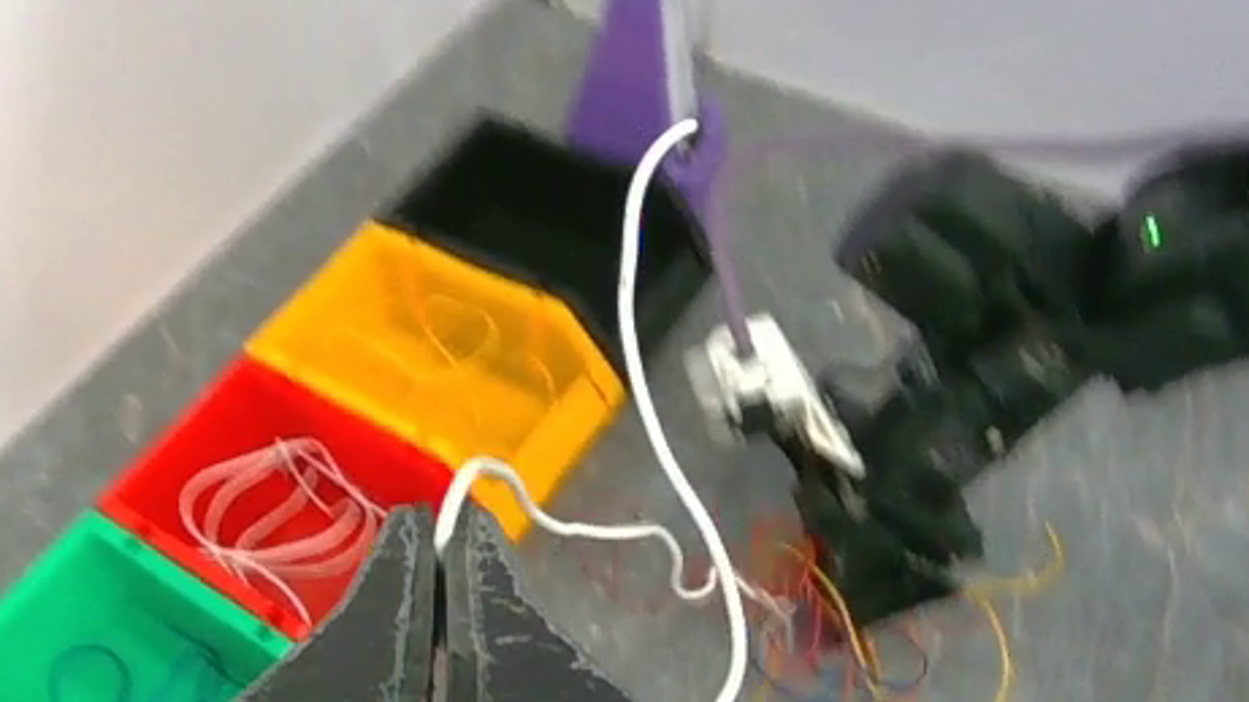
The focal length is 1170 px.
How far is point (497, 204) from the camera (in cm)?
81.3
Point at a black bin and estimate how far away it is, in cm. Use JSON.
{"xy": [513, 204], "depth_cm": 80.7}
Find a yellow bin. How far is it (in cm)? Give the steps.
Location: (459, 356)
Edge pixels: (312, 279), (598, 433)
Apparent span = sqrt((598 - 312)**2 + (433 - 279)**2) = 325 px
Real span ~ 19.0 cm
Distance = focal length * real span / apparent span = 1170 * 19.0 / 325 = 68.4 cm
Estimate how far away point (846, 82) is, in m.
0.91
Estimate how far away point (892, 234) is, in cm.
47.1
